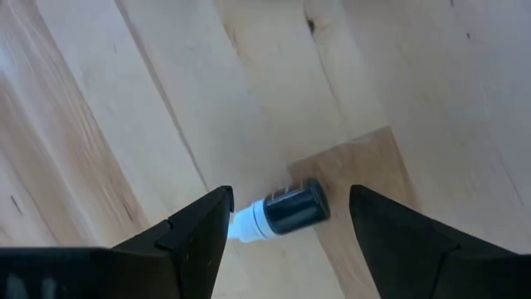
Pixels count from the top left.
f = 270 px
* **lateral correction for the white cap located at (247, 224):** left
* **fingertip approach offset of the white cap located at (247, 224) (mm):** 9
* **the white cap located at (247, 224) height off gripper centerline, wrist view (mm):** down: 19
